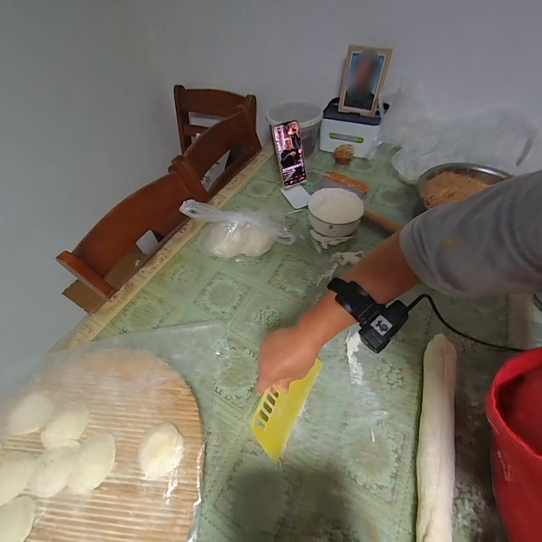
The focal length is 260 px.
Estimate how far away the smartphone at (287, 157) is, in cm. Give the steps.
Edges: (284, 122), (295, 184)
Actual span parallel to the image plane ≈ 17.8 cm
Span in pixels = √((295 - 284)² + (184 - 122)²) = 63 px
Depth = focal length × actual span / span in pixels = 260 × 17.8 / 63 = 73.5 cm
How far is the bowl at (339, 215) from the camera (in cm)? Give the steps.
Edges: (308, 212), (364, 212)
Actual span parallel to the image plane ≈ 15.1 cm
Span in pixels = 364 - 308 = 56 px
Depth = focal length × actual span / span in pixels = 260 × 15.1 / 56 = 70.1 cm
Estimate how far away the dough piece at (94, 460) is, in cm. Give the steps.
Edges: (103, 433), (83, 494)
Actual span parallel to the image plane ≈ 9.8 cm
Span in pixels = √((103 - 83)² + (494 - 433)²) = 64 px
Depth = focal length × actual span / span in pixels = 260 × 9.8 / 64 = 39.8 cm
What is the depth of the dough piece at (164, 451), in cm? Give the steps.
Edges: (160, 424), (160, 479)
Actual span parallel to the image plane ≈ 8.6 cm
Span in pixels = 479 - 424 = 55 px
Depth = focal length × actual span / span in pixels = 260 × 8.6 / 55 = 40.7 cm
